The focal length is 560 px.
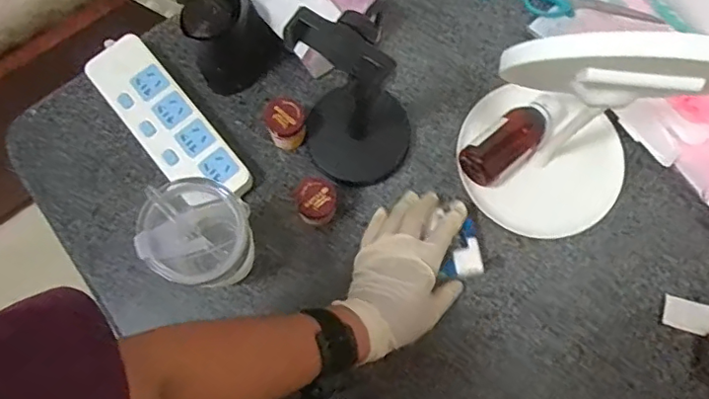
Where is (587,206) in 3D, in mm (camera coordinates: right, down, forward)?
(242, 8, 607)

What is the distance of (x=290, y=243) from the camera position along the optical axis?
1.902 ft

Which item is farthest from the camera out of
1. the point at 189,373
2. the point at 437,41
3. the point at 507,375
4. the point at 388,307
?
the point at 437,41

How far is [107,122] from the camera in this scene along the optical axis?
1.971ft

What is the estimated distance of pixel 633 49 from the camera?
1.247 feet

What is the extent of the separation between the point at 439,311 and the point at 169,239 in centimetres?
26.1

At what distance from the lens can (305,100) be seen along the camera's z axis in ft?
2.11

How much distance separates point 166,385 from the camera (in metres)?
0.35

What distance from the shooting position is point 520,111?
0.59m

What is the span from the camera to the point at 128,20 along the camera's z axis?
990 mm

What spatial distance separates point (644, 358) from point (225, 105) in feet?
1.66

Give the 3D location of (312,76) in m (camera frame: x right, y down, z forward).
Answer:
(-0.048, -0.137, 0.627)

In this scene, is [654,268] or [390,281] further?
[654,268]

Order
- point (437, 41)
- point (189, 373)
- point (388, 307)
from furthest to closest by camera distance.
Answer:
point (437, 41)
point (388, 307)
point (189, 373)

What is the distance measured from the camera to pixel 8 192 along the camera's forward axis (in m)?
1.16

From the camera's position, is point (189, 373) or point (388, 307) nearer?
point (189, 373)

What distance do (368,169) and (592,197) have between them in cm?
23.6

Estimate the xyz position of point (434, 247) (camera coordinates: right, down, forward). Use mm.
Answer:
(74, 45, 532)

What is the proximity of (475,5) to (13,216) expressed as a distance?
3.701ft

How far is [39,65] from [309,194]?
0.67 m

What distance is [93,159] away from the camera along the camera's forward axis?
0.60 m

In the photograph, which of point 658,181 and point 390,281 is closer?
point 390,281

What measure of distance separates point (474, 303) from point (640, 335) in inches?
6.43
